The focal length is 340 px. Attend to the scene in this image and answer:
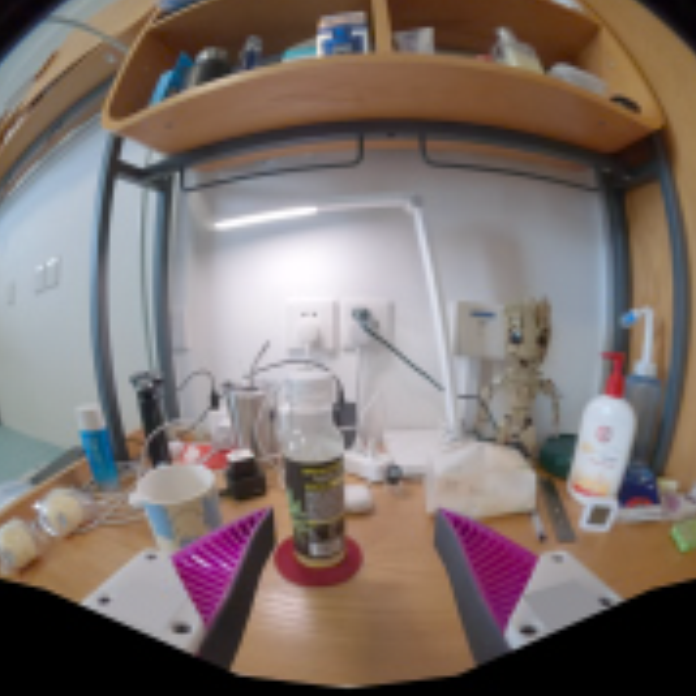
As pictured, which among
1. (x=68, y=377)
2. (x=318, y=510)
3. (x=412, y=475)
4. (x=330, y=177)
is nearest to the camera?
(x=318, y=510)

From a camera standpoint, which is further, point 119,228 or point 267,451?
point 119,228

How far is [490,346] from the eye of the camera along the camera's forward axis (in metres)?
0.507

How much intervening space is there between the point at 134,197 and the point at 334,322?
56.3 centimetres

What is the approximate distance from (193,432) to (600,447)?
0.672m

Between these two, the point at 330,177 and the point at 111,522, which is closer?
the point at 111,522

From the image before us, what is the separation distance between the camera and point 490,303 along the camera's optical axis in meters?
0.540

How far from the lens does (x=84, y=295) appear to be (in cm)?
80.3

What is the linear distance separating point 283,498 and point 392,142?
1.830 feet

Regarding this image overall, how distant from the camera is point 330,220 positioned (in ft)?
1.832

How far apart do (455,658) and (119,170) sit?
0.741 metres

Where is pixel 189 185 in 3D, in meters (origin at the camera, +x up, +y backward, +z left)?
(0.336, -0.581, 0.318)

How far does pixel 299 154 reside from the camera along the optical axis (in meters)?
0.522

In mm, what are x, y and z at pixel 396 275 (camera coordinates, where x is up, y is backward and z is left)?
(121, -557, -81)

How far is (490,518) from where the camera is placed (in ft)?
1.133

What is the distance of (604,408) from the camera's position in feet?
1.030

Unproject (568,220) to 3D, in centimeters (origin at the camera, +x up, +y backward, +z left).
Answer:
(24.3, -49.5, -40.1)

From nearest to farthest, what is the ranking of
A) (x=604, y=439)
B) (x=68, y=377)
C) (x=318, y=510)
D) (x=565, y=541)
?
(x=318, y=510) → (x=565, y=541) → (x=604, y=439) → (x=68, y=377)

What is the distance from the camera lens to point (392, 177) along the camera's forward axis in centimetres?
53.2

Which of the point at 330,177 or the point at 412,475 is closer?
the point at 412,475

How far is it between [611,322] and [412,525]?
50.7 centimetres

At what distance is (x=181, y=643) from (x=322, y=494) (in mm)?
201

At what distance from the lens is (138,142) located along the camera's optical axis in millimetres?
376
